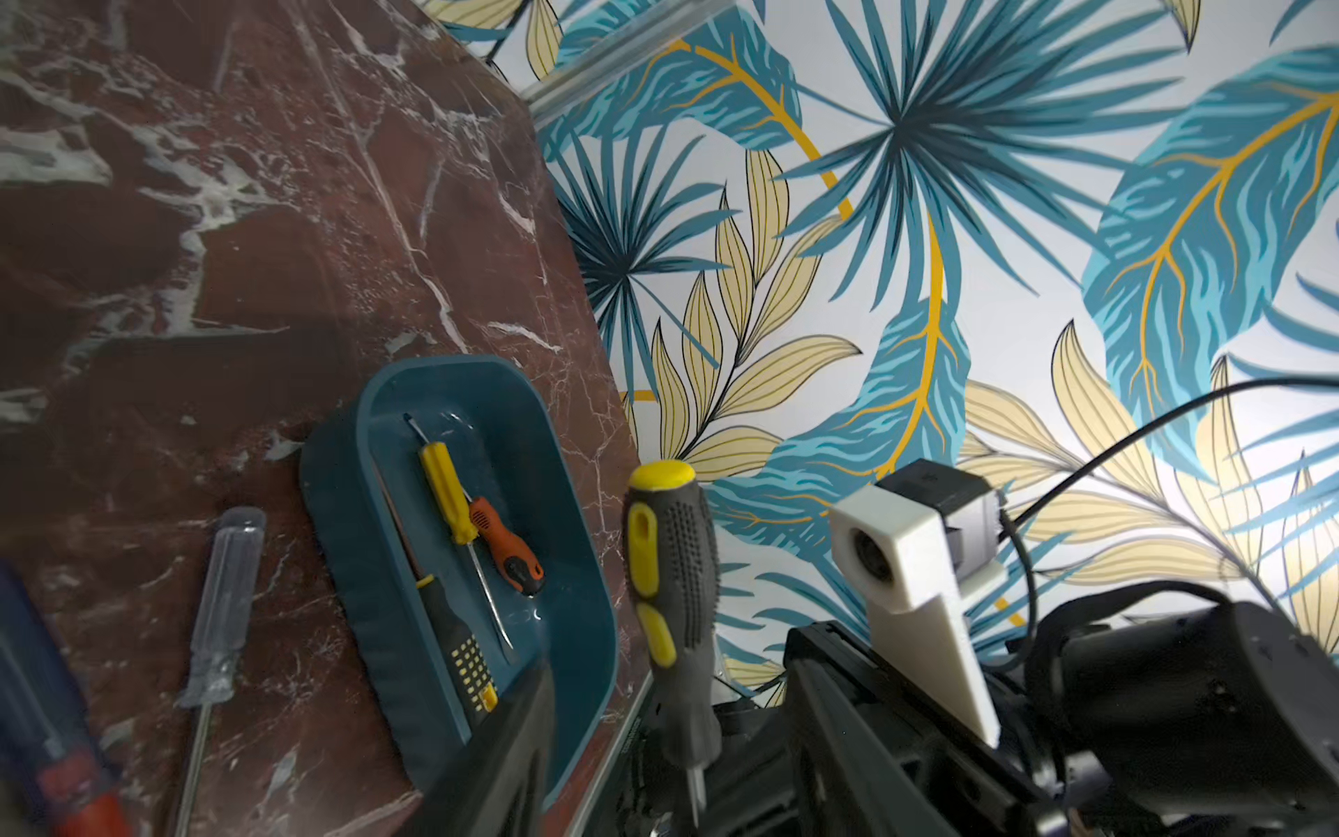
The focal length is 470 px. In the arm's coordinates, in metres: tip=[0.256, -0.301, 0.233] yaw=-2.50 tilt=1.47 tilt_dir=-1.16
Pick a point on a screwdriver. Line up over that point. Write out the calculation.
Screwdriver: pixel (676, 649)
Where the gripper would land: (71, 803)
Gap right in the picture ~ 0.021 m
Gap up in the picture ~ 0.017 m
Picture right, in the arm's axes = (cos(yaw), sin(yaw)) = (cos(-2.50), sin(-2.50)) = (-0.801, -0.598)
Picture up, in the arm's axes = (-sin(yaw), cos(yaw)) = (0.598, -0.801)
Move = gap right * picture right + gap up * picture up = 0.021 * (-0.801, -0.598) + 0.017 * (0.598, -0.801) = (-0.007, -0.026) m
Target = tip + move = (0.256, -0.301) + (-0.007, -0.026) = (0.249, -0.327) m
Distance to move = sqrt((-0.007)**2 + (-0.026)**2) = 0.027 m
Lined up already (within 0.02 m)? 0.027 >= 0.02, so no
